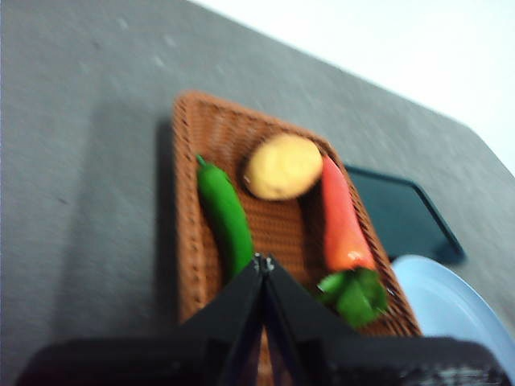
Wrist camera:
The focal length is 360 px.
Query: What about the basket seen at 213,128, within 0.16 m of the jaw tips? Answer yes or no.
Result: no
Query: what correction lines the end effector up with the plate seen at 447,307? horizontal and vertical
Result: right by 0.217 m and down by 0.206 m
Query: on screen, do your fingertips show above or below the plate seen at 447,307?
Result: above
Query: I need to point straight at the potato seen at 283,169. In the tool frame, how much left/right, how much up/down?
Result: right by 0.019 m and down by 0.028 m
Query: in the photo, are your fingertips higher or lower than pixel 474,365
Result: higher
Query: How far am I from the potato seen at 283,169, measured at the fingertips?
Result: roughly 0.219 m
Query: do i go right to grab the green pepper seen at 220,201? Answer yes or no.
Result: no
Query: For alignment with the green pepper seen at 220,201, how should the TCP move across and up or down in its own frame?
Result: left by 0.035 m and down by 0.041 m
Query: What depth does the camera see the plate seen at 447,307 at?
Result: roughly 0.433 m
